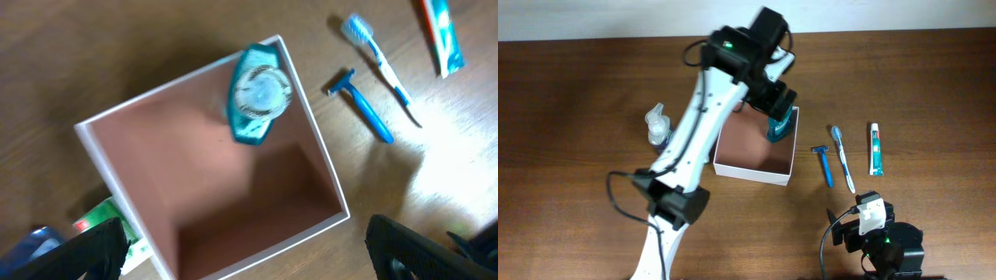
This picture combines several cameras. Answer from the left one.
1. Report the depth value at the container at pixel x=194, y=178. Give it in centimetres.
It's 32.4 centimetres away.
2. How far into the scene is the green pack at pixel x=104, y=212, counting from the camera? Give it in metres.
Close to 0.292 metres.
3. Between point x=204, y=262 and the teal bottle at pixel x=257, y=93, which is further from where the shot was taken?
Point x=204, y=262.
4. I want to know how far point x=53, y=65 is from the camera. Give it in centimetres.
Close to 28.6 centimetres.
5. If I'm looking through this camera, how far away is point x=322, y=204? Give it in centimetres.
About 29.7 centimetres from the camera.
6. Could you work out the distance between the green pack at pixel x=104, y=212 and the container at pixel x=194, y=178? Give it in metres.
approx 0.109 metres
